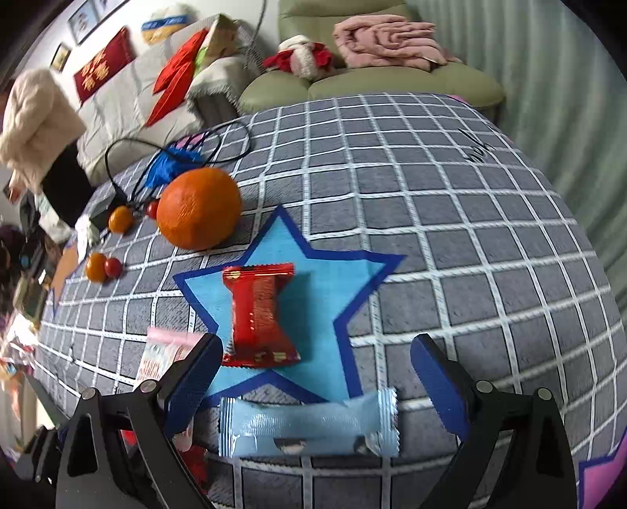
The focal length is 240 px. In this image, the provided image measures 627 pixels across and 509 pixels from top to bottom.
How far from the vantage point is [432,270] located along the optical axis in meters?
0.143

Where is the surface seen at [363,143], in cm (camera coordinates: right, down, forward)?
(5.0, -13.1, 23.0)

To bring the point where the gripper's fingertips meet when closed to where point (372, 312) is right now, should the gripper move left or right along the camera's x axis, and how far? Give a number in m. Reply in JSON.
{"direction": "right", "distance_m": 0.031}

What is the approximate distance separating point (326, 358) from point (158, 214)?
0.531 ft

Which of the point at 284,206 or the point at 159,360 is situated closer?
the point at 159,360

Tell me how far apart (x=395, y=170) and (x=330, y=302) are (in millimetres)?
137

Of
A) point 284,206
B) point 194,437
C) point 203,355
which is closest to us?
point 203,355

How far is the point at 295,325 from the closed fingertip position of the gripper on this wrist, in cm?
1.8

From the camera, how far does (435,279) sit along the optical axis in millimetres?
139

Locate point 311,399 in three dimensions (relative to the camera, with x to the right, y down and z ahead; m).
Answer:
(-0.003, 0.071, 0.116)

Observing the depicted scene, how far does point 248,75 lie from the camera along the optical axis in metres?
0.775

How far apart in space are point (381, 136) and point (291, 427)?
27.4 centimetres

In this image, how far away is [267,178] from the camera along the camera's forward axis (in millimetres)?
223

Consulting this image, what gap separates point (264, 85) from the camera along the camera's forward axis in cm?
64.1

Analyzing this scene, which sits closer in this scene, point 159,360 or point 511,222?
point 159,360

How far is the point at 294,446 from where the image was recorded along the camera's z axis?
0.094 meters

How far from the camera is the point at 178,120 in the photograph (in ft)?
2.520

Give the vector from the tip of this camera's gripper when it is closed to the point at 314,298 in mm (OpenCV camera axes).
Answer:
(-2, -17, 19)

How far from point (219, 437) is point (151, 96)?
5.836 feet

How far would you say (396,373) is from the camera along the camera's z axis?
115 mm

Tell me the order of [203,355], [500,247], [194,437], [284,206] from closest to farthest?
[203,355] < [194,437] < [500,247] < [284,206]

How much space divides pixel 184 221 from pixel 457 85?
0.904 meters

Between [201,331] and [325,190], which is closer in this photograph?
[201,331]

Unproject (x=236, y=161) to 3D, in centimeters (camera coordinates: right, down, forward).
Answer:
(-9.6, -12.6, 25.8)

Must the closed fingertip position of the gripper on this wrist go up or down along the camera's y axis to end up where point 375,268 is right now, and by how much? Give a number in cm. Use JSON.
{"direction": "up", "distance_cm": 3.6}

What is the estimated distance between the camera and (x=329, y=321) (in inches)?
5.45

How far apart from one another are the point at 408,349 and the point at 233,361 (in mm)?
96
